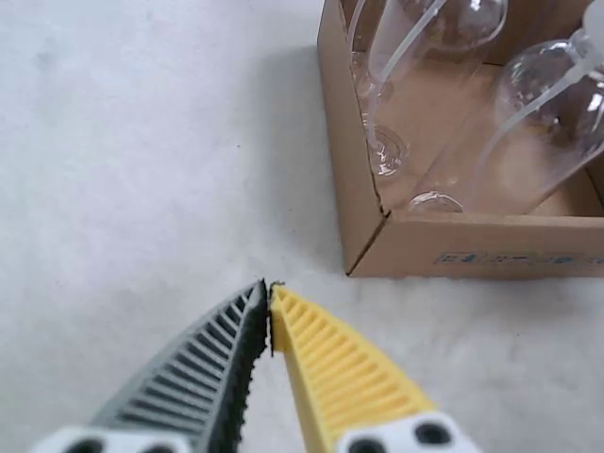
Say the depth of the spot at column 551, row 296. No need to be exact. 21 centimetres
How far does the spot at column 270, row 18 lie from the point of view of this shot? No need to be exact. 31 centimetres
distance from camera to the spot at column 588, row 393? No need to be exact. 19 centimetres
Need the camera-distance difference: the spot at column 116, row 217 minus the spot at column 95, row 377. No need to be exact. 4 centimetres
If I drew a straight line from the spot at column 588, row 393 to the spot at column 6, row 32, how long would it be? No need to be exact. 37 centimetres
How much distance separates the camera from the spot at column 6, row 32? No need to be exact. 26 centimetres
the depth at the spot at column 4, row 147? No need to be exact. 21 centimetres
